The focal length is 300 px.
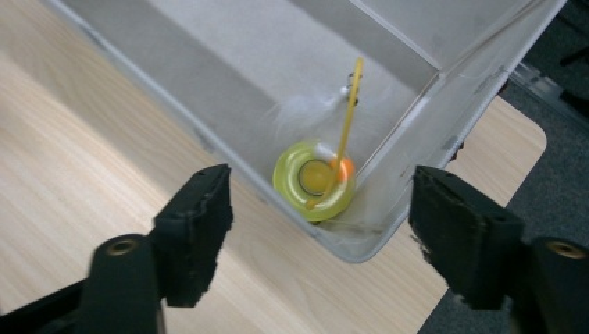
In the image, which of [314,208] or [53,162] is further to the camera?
[53,162]

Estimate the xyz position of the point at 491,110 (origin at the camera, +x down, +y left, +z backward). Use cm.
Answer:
(-7.2, -25.3, -38.6)

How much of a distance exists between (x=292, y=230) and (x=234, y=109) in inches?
6.48

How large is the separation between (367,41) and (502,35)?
6.39 inches

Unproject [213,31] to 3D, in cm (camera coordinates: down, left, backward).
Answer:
(-17.6, 10.5, -39.1)

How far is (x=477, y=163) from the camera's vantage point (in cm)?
37.4

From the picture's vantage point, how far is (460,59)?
13.66 inches

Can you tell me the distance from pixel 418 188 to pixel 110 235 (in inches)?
14.68

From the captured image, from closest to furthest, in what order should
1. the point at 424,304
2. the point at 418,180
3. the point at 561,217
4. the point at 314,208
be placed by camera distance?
1. the point at 418,180
2. the point at 314,208
3. the point at 424,304
4. the point at 561,217

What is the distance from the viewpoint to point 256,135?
14.62 inches

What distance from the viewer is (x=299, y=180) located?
1.040 ft

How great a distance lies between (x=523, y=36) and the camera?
0.668 ft

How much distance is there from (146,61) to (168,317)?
312 millimetres

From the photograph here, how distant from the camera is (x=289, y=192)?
313 mm

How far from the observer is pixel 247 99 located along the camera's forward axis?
0.378 m

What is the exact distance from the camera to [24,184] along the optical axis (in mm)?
363

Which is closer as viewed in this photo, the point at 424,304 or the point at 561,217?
the point at 424,304

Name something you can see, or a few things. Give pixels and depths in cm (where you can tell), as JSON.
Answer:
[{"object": "grey fabric bin", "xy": [209, 84], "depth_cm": 38.0}, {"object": "yellow ring toy", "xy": [314, 183]}]
